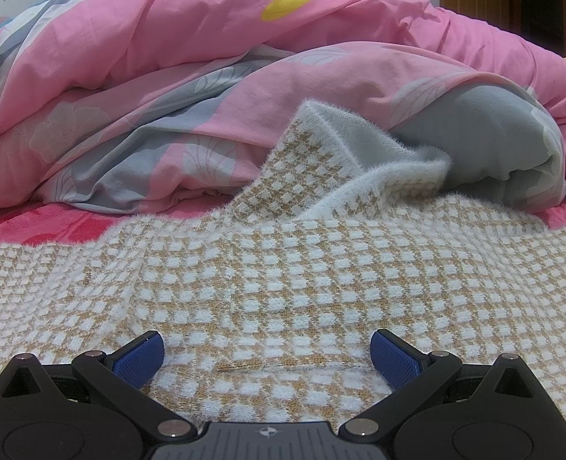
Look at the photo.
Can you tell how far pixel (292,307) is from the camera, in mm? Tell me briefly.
The range from the camera to pixel (292,307) is 162mm.
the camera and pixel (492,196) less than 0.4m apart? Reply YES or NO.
YES
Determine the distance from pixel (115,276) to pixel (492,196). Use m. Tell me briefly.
Between pixel (115,276) and pixel (492,196), the distance is 0.320m.
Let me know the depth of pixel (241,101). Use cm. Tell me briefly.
The distance from the camera to pixel (241,101) is 26.8cm.
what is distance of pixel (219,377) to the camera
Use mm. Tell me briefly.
From where the picture was taken, pixel (219,377) is about 131mm away.
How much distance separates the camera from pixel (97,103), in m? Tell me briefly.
The camera is separated from pixel (97,103) by 0.272m.
